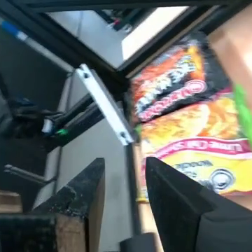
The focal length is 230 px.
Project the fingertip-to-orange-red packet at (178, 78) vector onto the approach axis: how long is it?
About 8.3 inches
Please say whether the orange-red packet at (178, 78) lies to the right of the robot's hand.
Yes
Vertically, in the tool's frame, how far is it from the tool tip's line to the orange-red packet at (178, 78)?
Up by 0.5 inches
